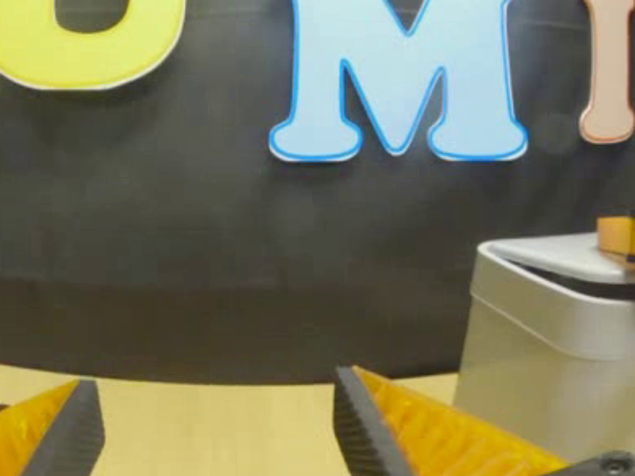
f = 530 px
pixel (379,151) distance to camera - 73cm.
pixel (103,372) vs pixel (59,7) depth delta - 14cm.
pixel (510,20) minus pixel (146,428) depth - 13cm.
pixel (424,233) observed depth - 78cm.
